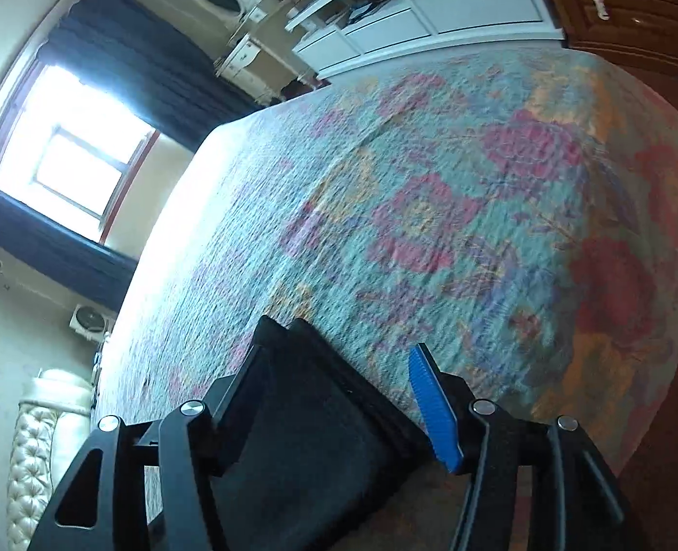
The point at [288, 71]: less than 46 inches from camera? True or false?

false

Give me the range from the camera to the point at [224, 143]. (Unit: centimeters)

Looks like 78.9 centimeters.

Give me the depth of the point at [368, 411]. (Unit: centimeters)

Close to 15.6 centimeters.

